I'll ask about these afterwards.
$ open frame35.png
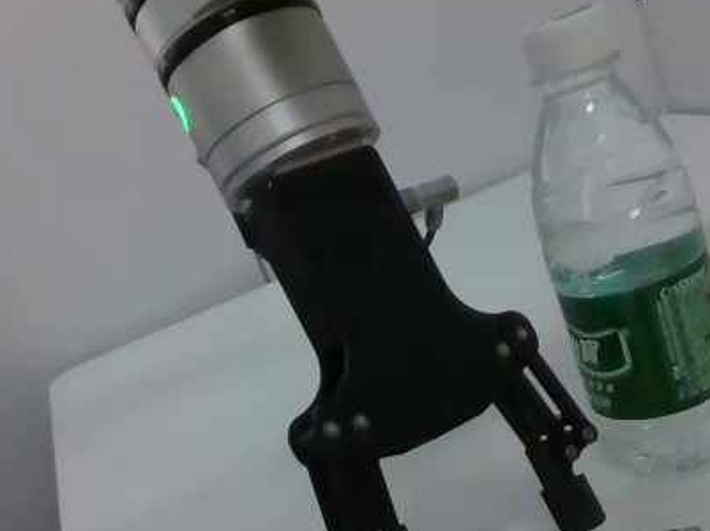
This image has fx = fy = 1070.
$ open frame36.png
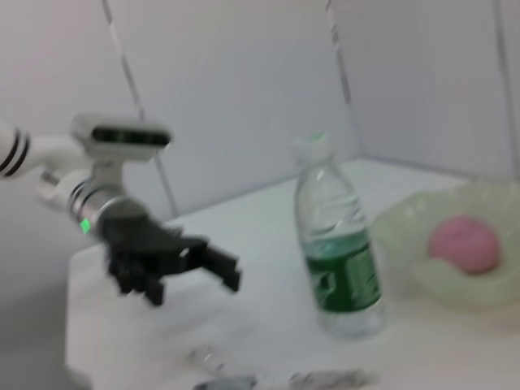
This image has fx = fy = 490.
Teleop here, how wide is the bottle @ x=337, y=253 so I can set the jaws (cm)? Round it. 6
